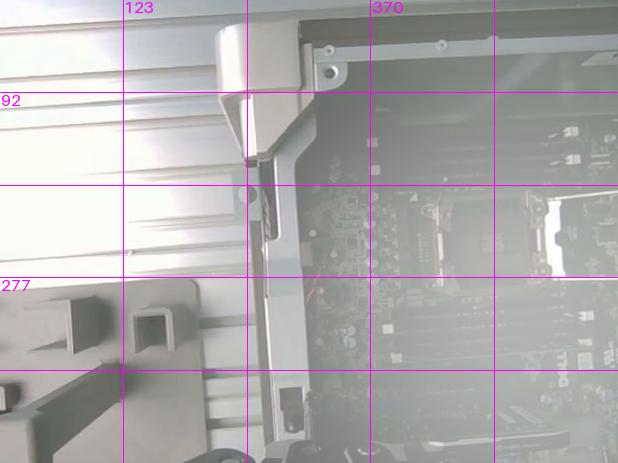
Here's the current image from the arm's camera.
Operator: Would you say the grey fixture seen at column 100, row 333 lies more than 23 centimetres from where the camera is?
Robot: yes
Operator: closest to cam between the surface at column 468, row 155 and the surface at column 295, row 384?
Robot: the surface at column 295, row 384
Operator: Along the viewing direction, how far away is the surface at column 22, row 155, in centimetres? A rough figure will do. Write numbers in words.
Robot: thirty-seven centimetres
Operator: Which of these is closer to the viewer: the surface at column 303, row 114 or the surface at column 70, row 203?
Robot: the surface at column 303, row 114
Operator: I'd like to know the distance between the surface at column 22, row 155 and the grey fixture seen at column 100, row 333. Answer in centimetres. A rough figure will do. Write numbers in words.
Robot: fifteen centimetres
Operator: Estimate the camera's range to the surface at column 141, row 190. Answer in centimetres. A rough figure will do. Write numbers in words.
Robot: thirty-seven centimetres
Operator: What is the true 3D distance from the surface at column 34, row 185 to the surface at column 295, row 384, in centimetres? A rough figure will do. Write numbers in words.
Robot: twenty-nine centimetres
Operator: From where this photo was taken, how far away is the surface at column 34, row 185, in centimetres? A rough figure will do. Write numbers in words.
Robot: thirty-seven centimetres
